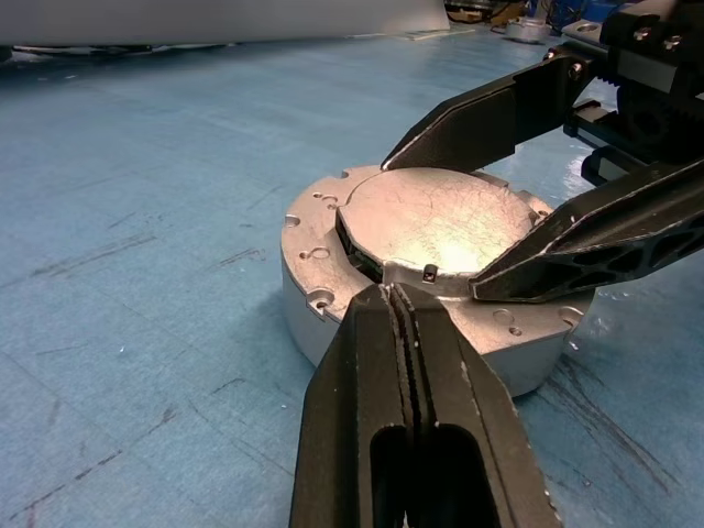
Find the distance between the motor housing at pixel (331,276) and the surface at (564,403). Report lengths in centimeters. approx. 7.9cm
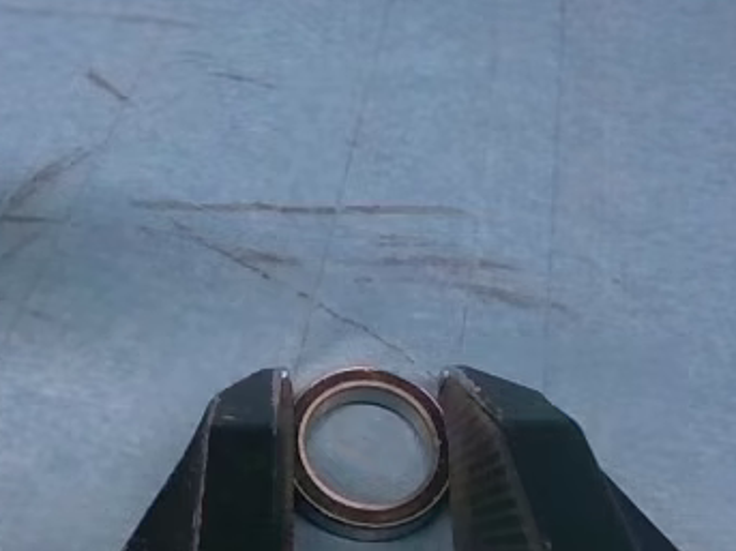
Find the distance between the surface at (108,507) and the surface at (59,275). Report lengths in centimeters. approx. 3.5cm
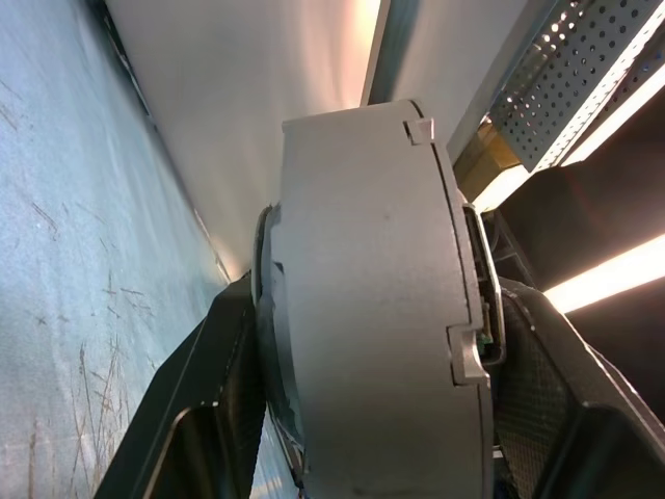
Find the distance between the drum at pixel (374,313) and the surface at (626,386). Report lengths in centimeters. approx. 3.9cm
